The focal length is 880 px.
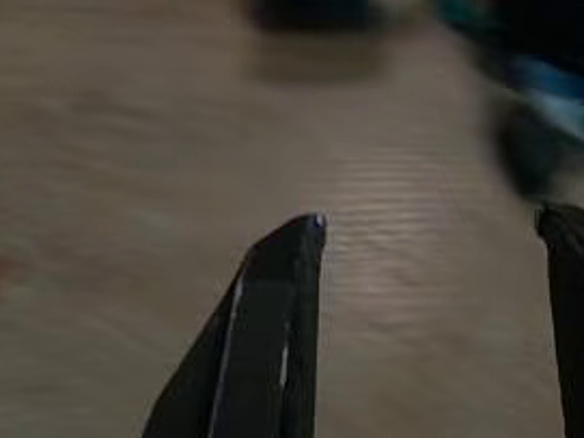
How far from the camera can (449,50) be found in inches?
12.37

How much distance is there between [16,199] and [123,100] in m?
0.050

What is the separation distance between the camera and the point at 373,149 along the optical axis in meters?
0.270

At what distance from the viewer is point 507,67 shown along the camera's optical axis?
1.022ft

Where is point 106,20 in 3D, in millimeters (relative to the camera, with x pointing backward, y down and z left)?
(-298, -67, 62)

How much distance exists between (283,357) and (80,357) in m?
0.134

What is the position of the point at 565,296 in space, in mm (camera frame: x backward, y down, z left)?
(-96, 8, -30)

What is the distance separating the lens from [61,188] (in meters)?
0.240

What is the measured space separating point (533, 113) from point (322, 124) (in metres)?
0.072

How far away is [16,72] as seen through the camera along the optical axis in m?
0.272

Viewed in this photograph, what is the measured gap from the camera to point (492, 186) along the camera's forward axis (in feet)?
0.868

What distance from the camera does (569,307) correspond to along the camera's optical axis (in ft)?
0.311

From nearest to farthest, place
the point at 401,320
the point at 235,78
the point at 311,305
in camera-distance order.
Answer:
the point at 311,305 < the point at 401,320 < the point at 235,78

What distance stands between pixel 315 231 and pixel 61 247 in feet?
0.439

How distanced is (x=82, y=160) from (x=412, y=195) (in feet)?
0.308

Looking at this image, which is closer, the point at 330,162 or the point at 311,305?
the point at 311,305

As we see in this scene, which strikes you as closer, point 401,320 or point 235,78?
point 401,320

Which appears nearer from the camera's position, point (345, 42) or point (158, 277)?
point (158, 277)

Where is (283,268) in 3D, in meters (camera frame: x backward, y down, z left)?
(-0.092, 0.005, 0.001)

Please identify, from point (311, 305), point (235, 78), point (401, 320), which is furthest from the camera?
point (235, 78)

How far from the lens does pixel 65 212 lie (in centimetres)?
23.5

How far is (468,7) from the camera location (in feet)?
1.076

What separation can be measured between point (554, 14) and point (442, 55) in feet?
0.140
